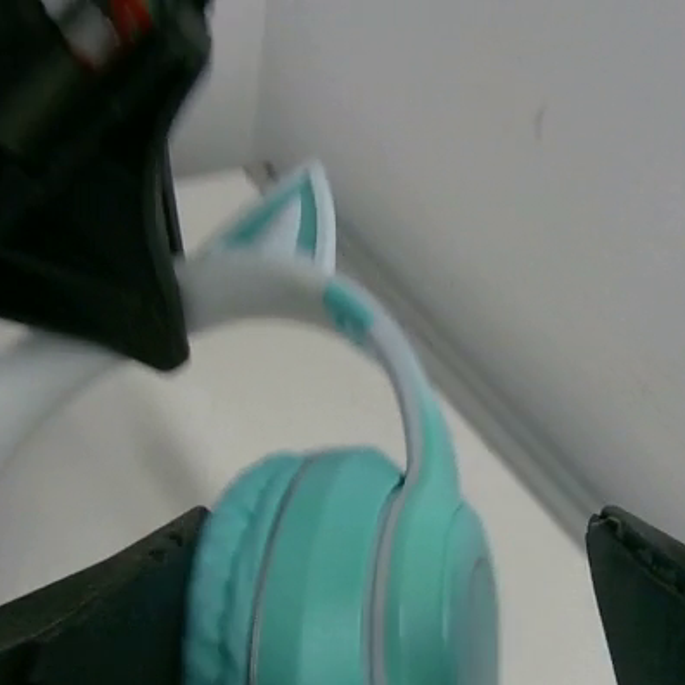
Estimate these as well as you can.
How far apart are the fingertips and the headphones located at column 341, row 639? Report lengths in centimetres. Digits only.

3.5

how far do I still have to push forward to be even with the cat ear located at column 291, row 224
Report lengths in centimetres. Digits only.

11.6

Check whether the cat ear located at column 291, row 224 lies right of the TCP. Answer yes or no.

No

